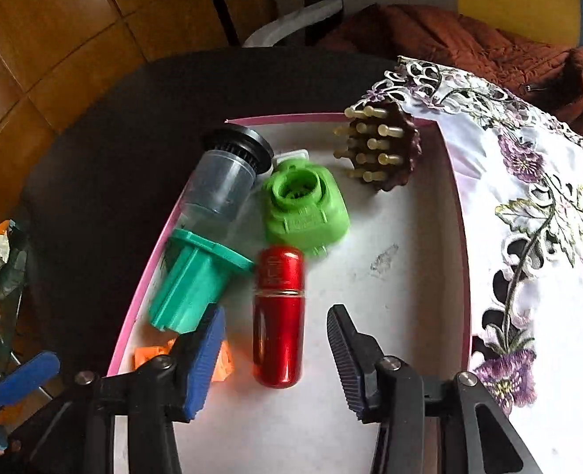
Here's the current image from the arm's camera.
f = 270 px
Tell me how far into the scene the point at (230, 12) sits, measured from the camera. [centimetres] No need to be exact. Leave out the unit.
81
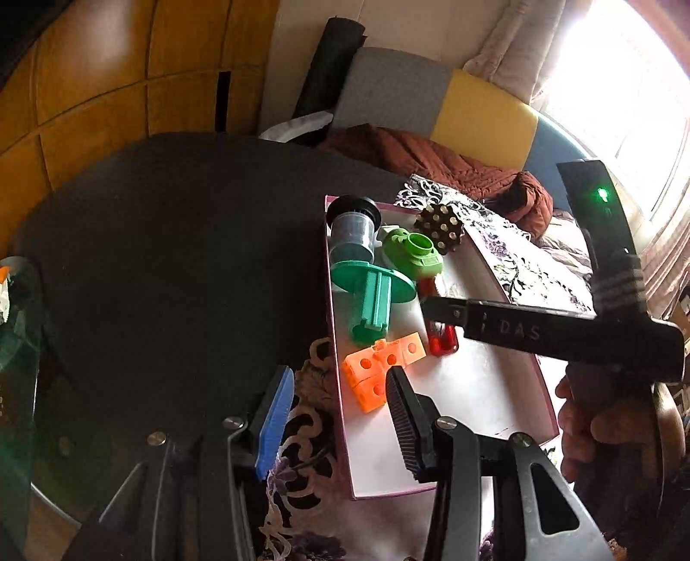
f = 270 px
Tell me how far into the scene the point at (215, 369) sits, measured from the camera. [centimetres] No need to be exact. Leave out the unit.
17
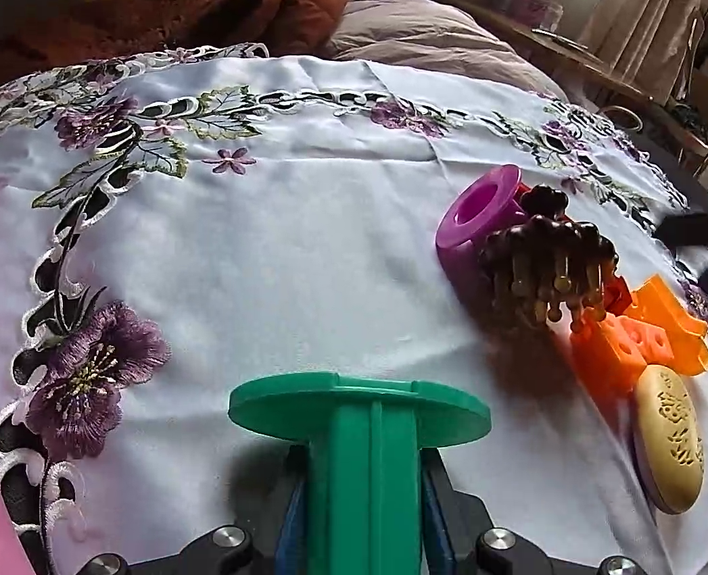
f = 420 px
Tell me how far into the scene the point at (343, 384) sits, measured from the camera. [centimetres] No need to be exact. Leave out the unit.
10
